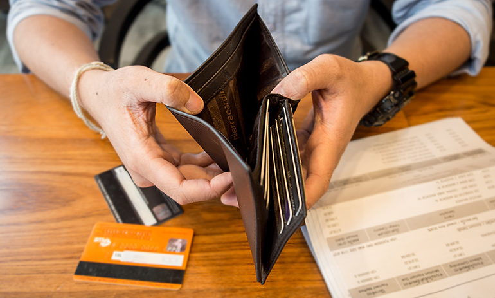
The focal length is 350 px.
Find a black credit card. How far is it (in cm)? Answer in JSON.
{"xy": [135, 199], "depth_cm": 29.3}
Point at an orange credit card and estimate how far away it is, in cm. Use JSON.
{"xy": [135, 255], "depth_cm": 26.3}
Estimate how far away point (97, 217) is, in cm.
28.2
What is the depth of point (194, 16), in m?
0.391
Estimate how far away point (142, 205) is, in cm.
29.1
